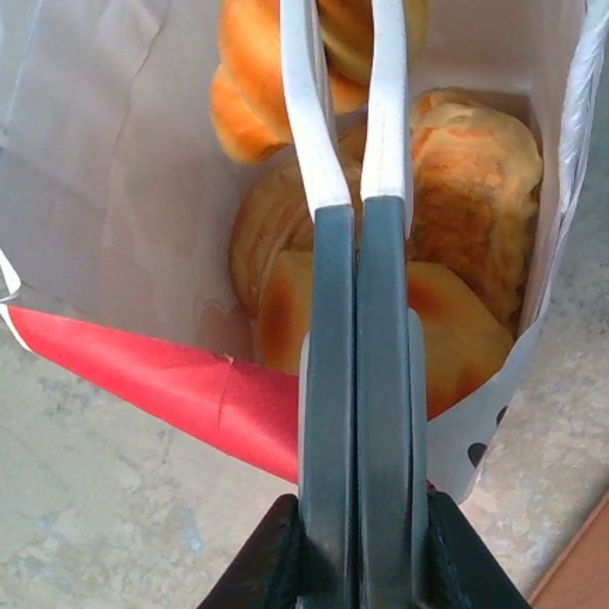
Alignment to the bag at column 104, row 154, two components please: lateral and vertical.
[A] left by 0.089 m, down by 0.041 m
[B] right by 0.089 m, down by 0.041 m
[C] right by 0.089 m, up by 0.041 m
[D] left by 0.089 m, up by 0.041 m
[D] left by 0.089 m, up by 0.041 m

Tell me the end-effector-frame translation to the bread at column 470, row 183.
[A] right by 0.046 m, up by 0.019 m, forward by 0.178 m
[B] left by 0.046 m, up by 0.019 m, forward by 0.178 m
[A] right by 0.046 m, up by 0.019 m, forward by 0.178 m

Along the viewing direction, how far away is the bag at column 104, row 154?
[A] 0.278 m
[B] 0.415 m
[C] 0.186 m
[C] 0.186 m

